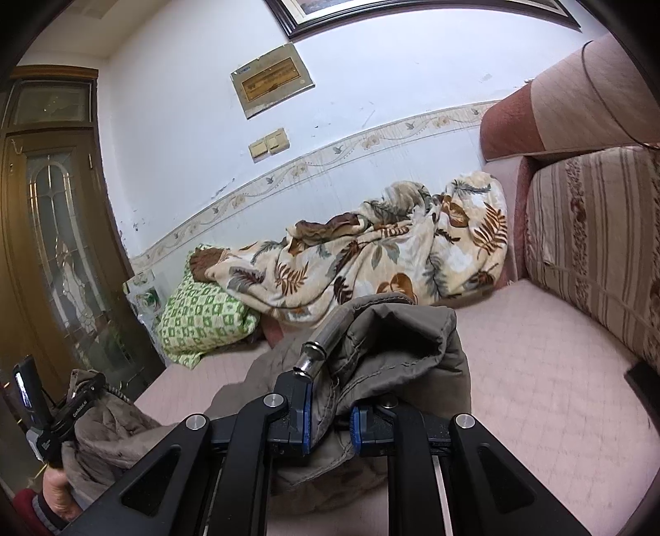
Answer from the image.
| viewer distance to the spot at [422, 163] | 82.1 centimetres |
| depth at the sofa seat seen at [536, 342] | 36.1 centimetres |
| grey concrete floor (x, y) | not in view |
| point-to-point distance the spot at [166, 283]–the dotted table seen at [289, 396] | no dotted table visible |
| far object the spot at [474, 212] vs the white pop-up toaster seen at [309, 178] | not in this picture |
